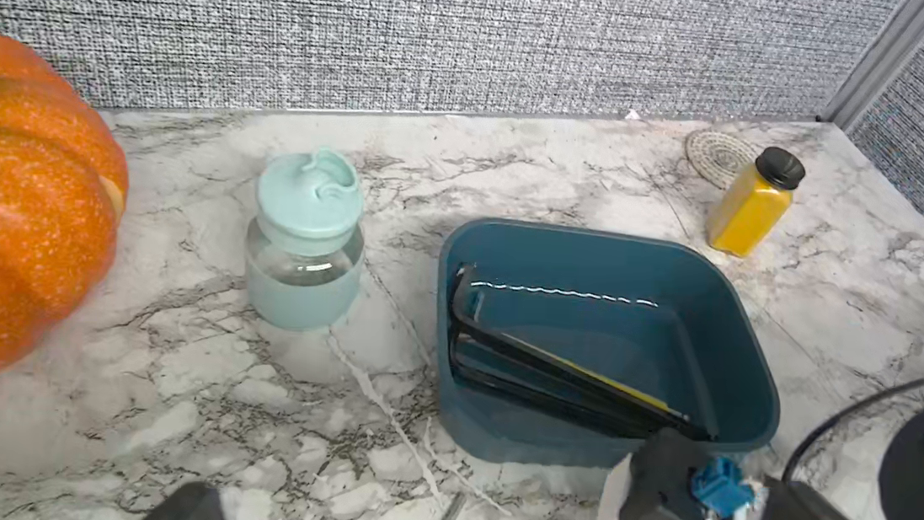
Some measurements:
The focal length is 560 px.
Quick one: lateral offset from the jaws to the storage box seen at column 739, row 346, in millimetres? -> Looks like 199 mm to the right.
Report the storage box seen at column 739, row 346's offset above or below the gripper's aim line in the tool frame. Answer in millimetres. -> You'd move 209 mm down.
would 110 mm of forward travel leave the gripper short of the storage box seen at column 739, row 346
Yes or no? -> Yes.
